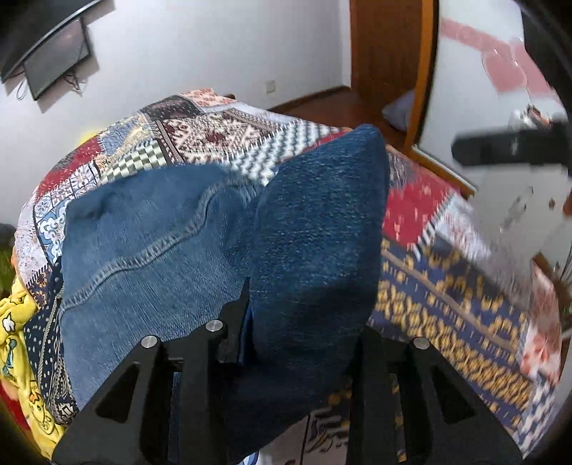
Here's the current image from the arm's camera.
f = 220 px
Estimate how far the spot at pixel [316, 287] lies from the spot at pixel [231, 387] in the physical scene.
A. 3.4 cm
B. 5.1 cm
C. 2.3 cm
Answer:
B
Figure out whether the spot at pixel [312, 93] or the spot at pixel [181, 131] is nearer the camera.
A. the spot at pixel [312, 93]
B. the spot at pixel [181, 131]
Answer:
B
Guess how far the spot at pixel [316, 287] is from the lens.
A. 5.7 cm
B. 2.9 cm
C. 11.2 cm
Answer:
A
How far into the scene is the spot at pixel [237, 248], counting from the camera?
A. 5.9 cm
B. 12.9 cm
Answer:
B
If you stretched a string from the spot at pixel [181, 131] straight to the spot at pixel [431, 153], how long would it be?
A. 66.6 cm
B. 118.9 cm
Answer:
B
the spot at pixel [231, 387] further than 15 cm from cam
A. Yes
B. No
Answer:
B
distance camera the spot at pixel [128, 341]
A. 8.7 cm
B. 1.2 cm
C. 2.3 cm
D. 4.4 cm
Answer:
A
how far is it the spot at pixel [312, 93] to the spot at pixel [128, 341]
A. 116.9 cm
B. 202.8 cm
Answer:
B
